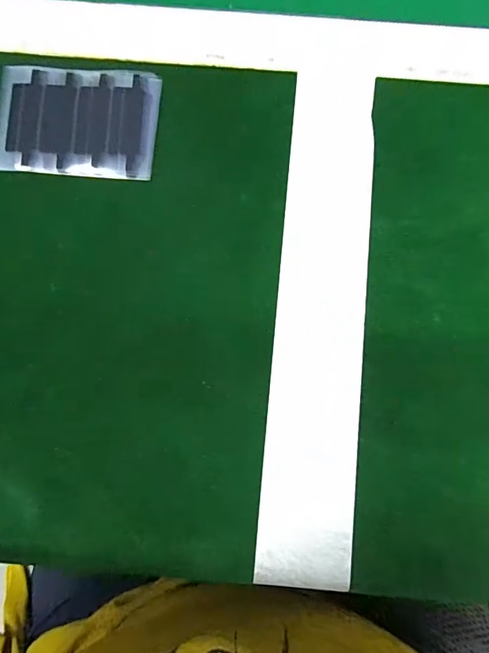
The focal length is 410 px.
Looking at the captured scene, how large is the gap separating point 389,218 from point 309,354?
0.095 meters

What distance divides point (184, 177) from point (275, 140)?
0.199 ft

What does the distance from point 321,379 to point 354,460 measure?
0.154 feet

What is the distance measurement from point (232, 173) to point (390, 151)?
0.098m

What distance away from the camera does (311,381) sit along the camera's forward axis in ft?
0.765

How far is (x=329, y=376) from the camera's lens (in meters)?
0.233

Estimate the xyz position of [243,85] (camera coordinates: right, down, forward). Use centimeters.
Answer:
(0.0, -15.3, 25.5)

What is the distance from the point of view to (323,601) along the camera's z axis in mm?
282

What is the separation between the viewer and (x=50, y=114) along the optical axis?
245 millimetres

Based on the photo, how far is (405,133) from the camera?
0.250m

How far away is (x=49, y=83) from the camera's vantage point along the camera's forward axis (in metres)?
0.248

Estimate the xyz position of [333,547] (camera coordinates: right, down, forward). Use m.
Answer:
(0.047, 0.117, 0.222)

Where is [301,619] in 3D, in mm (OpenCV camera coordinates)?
(36, 183, 262)

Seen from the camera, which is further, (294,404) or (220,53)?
(220,53)

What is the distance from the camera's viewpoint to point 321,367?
234 millimetres

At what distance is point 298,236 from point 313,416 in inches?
4.13

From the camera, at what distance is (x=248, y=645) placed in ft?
0.762

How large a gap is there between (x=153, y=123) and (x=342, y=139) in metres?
0.117

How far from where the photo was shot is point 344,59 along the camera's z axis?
255mm

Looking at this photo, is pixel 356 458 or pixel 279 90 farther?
pixel 279 90
